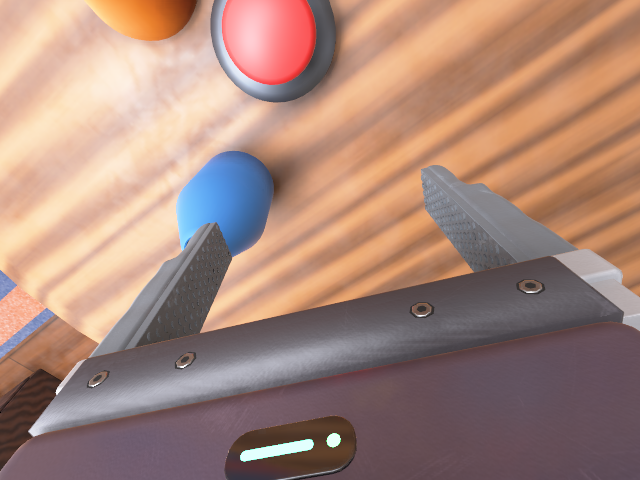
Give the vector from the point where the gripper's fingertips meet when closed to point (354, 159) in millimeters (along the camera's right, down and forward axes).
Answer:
(35, -69, 164)

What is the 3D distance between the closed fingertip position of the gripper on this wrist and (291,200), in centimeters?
18.8

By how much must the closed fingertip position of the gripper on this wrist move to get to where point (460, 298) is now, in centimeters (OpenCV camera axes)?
(2.7, 2.5, -11.8)

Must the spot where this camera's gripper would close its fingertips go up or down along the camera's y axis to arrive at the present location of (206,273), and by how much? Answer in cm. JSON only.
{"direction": "down", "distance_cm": 2.8}

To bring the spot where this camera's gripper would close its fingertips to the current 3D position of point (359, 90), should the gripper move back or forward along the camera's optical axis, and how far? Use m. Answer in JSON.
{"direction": "forward", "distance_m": 0.133}

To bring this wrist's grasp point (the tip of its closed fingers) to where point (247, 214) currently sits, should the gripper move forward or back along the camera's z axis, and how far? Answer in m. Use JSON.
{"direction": "forward", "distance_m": 0.085}

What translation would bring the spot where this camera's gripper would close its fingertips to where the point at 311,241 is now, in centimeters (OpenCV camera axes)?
(-1.0, 1.5, 20.8)

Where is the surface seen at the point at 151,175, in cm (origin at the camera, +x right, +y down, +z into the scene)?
(-17.3, -6.6, 35.1)

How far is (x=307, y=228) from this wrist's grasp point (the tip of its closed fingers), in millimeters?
200

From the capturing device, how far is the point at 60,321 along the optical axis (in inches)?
56.39

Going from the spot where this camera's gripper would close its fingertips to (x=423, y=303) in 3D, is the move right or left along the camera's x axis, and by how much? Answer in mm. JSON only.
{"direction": "right", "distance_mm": 20}

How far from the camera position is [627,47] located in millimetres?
307

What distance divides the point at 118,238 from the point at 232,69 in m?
0.229

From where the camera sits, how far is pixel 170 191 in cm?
36.0

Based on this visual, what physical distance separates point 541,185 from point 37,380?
6.560 feet

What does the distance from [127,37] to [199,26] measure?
63 millimetres

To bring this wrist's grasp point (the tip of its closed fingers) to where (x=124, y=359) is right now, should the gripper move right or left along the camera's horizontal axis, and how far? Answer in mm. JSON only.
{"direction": "left", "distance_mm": 46}

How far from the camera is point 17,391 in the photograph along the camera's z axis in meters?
1.448

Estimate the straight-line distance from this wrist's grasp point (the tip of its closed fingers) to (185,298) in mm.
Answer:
82

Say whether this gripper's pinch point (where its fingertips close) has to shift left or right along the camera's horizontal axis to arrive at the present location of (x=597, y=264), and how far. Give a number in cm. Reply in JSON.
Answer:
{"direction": "right", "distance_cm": 6.3}
